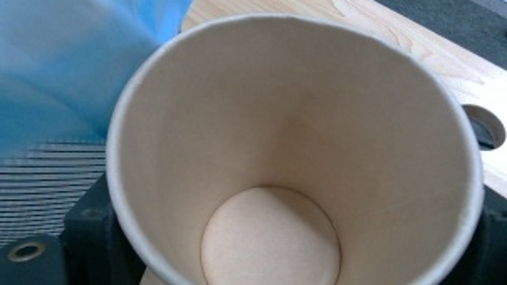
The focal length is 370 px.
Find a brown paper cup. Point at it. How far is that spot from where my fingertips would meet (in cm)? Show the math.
Where the fingertips would meet: pixel (273, 173), depth ~ 11.2 cm
Brown paper cup: pixel (291, 176), depth ~ 16.8 cm
Forward = object depth - fingertip depth = 16.8 - 11.2 = 5.6 cm
Right of the fingertips ~ 1.3 cm
Down from the fingertips ~ 0.5 cm
Distance = sqrt(forward**2 + right**2 + down**2) = sqrt(5.6**2 + 1.3**2 + 0.5**2) = 5.8 cm
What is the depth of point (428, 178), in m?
0.086
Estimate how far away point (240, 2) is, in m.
0.415
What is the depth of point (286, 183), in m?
0.172
